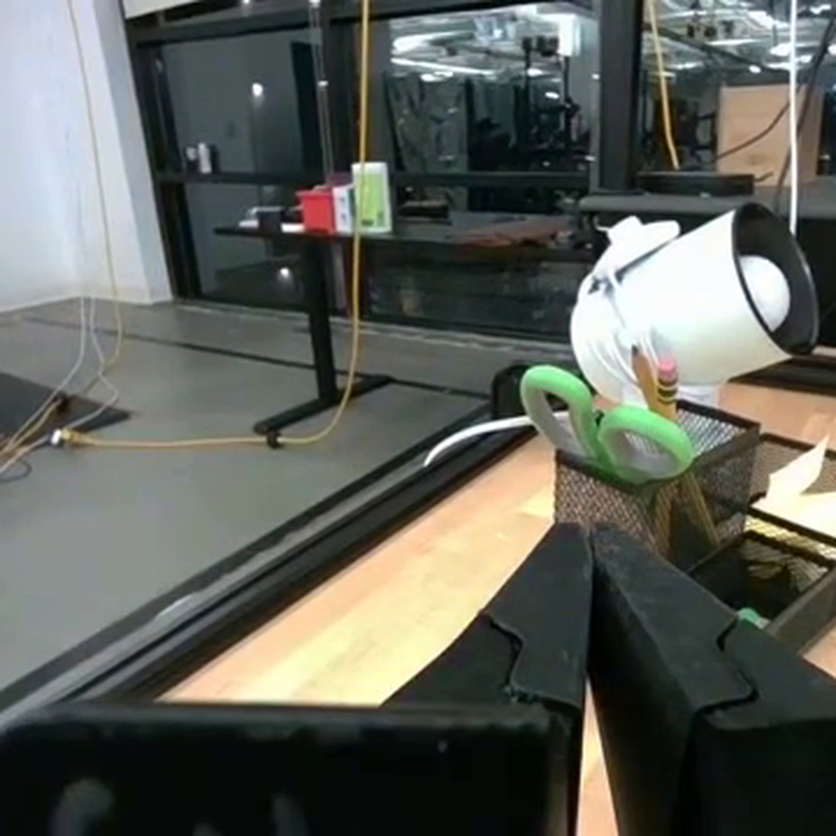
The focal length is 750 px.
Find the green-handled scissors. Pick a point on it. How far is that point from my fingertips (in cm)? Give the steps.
Where the fingertips would meet: at (585, 556), depth ≈ 11.0 cm
Green-handled scissors: at (630, 442), depth ≈ 30.3 cm
Ahead = object depth - fingertip depth = 30.3 - 11.0 = 19.3 cm
Right of the fingertips ≈ 3.6 cm
Down from the fingertips ≈ -1.2 cm
Total distance = √(ahead² + right² + down²) = √(19.3² + 3.6² + (-1.2)²) = 19.7 cm
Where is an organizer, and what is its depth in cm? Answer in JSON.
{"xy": [597, 498], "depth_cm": 34.0}
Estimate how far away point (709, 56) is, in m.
3.216
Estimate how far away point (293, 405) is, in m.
3.145
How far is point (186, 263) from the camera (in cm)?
493.8
